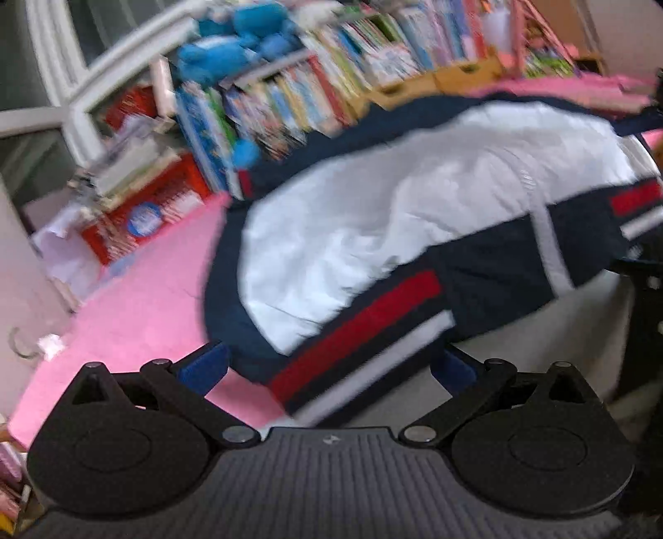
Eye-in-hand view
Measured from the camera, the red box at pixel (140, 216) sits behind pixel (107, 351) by 37.8 centimeters.
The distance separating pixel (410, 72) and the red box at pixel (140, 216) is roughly 70.5 centimeters.
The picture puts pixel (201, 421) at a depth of 6.2 centimeters.
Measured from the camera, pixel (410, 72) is 59.3 centimeters away.
